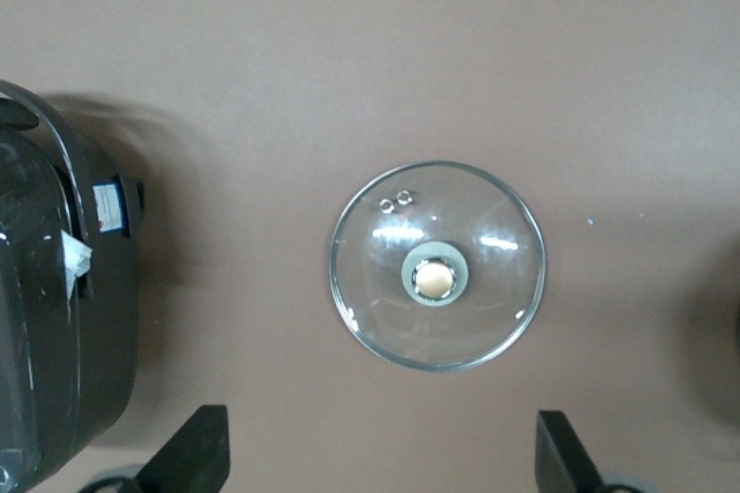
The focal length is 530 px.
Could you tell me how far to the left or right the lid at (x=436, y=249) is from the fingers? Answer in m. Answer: right: 0.031
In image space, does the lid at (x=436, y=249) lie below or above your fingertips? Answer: above
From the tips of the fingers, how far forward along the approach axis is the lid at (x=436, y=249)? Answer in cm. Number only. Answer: 38.6
